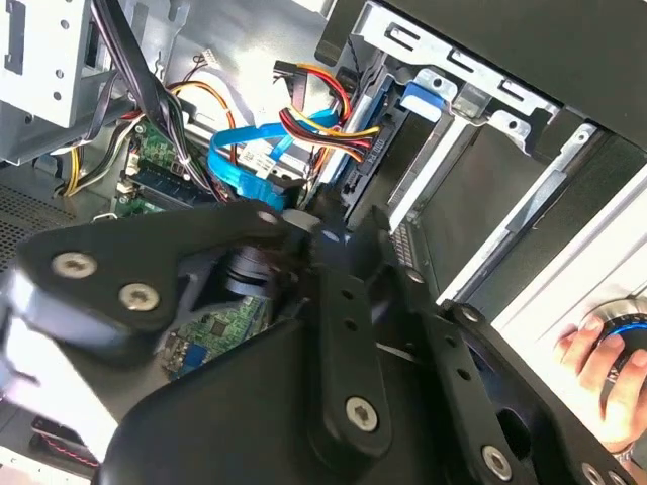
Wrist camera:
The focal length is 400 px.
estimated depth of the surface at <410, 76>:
158 millimetres
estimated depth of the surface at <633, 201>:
336 millimetres
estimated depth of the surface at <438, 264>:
274 millimetres
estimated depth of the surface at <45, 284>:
61 millimetres
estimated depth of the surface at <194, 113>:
327 millimetres
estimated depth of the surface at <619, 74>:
135 millimetres
